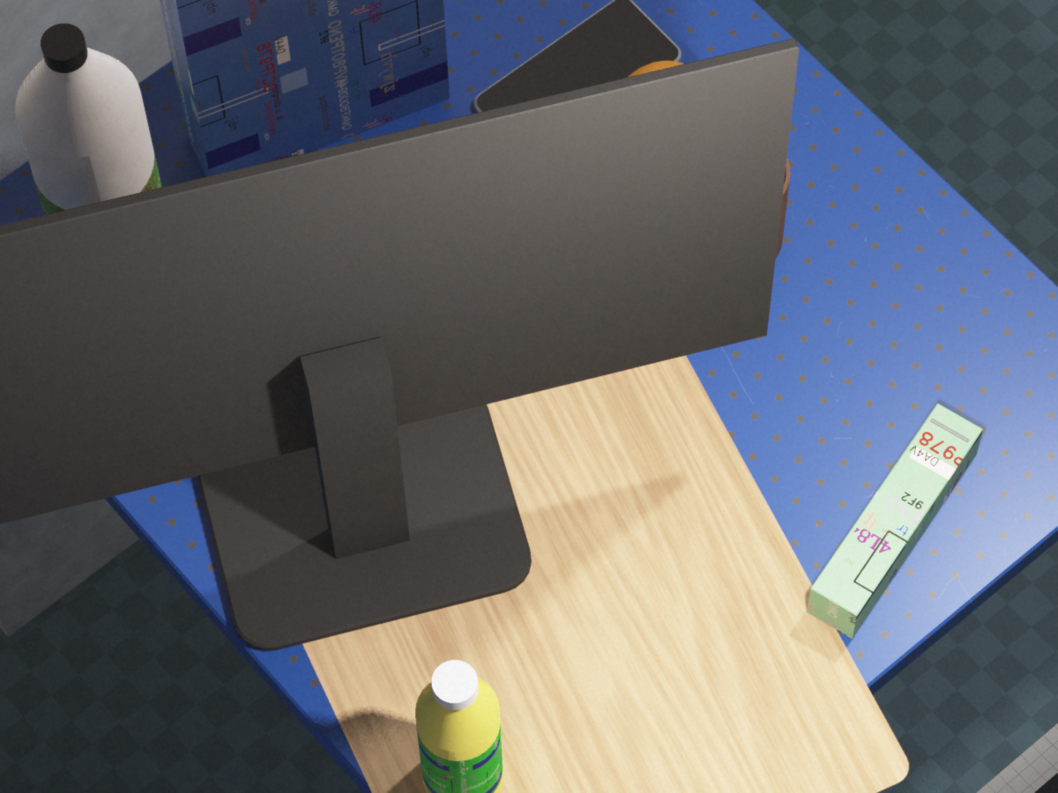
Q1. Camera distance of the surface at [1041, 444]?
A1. 2.40 metres

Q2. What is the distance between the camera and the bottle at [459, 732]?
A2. 2.16 metres

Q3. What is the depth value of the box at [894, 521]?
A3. 2.33 metres

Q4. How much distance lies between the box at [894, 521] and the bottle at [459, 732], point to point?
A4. 0.38 metres

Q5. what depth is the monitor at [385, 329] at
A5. 2.13 metres

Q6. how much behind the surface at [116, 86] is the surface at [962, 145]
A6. 1.29 metres

